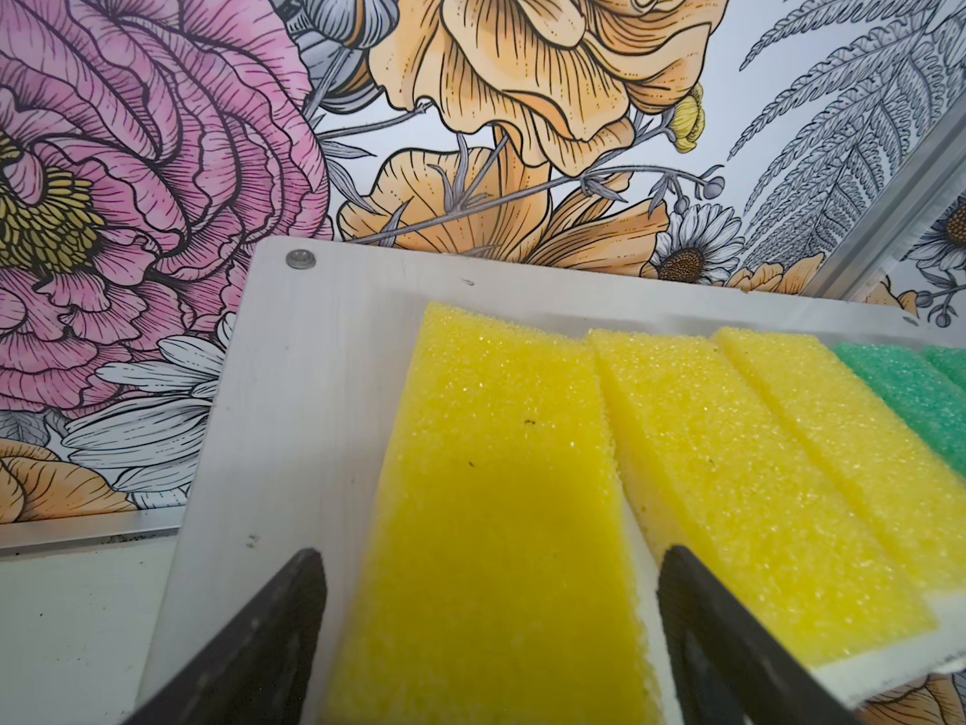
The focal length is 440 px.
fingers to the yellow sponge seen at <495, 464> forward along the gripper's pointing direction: 0.027 m.
